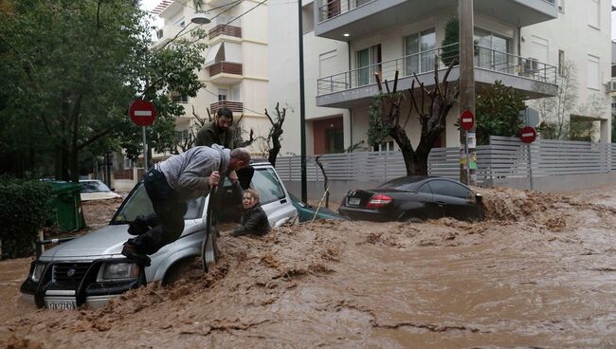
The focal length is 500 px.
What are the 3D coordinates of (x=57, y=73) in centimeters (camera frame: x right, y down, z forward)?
(-517, -208, 1036)

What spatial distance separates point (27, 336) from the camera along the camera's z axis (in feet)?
12.2

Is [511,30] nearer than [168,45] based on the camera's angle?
No

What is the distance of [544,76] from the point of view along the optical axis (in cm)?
1958

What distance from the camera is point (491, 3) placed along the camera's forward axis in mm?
17406

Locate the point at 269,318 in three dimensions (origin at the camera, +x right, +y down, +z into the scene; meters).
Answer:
(-0.29, 1.07, 3.75)

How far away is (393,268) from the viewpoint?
219 inches

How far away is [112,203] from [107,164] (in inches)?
738

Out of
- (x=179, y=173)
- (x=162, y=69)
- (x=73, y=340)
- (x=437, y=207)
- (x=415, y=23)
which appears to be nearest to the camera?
(x=73, y=340)

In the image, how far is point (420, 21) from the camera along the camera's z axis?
1898 cm

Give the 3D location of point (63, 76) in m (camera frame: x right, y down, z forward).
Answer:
(-5.07, -2.03, 10.39)

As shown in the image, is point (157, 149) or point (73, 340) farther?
point (157, 149)

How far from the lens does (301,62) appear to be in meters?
14.4

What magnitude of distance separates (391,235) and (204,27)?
31.7 m

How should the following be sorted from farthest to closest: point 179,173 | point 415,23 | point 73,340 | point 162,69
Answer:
point 415,23, point 162,69, point 179,173, point 73,340

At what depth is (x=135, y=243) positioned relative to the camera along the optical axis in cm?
418

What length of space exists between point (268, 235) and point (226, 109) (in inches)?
66.7

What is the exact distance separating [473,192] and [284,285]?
648 centimetres

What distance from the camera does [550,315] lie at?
3840 mm

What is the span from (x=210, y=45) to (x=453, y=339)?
33.3 meters

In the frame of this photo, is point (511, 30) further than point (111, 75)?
Yes

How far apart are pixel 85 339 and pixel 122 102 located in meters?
8.91

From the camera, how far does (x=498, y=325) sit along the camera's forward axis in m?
3.65
